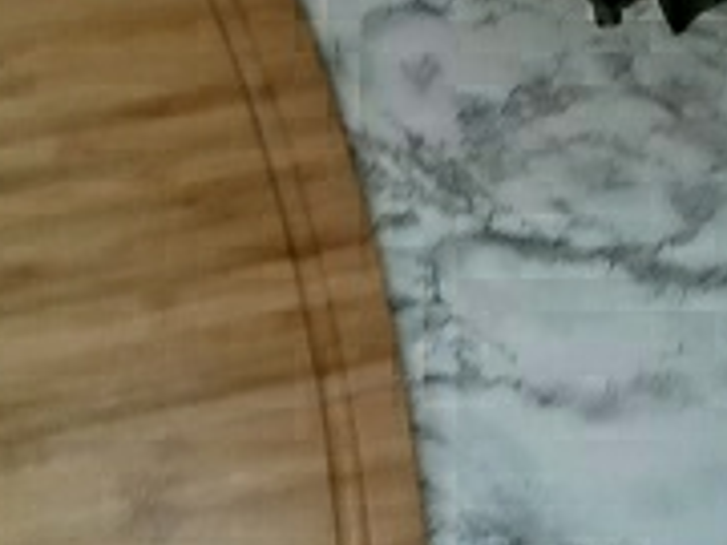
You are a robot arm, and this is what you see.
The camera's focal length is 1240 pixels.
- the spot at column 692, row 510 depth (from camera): 391mm
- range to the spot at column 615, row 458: 393mm
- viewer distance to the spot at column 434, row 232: 404mm
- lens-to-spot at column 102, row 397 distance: 372mm
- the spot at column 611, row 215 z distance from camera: 407mm
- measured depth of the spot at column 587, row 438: 393mm
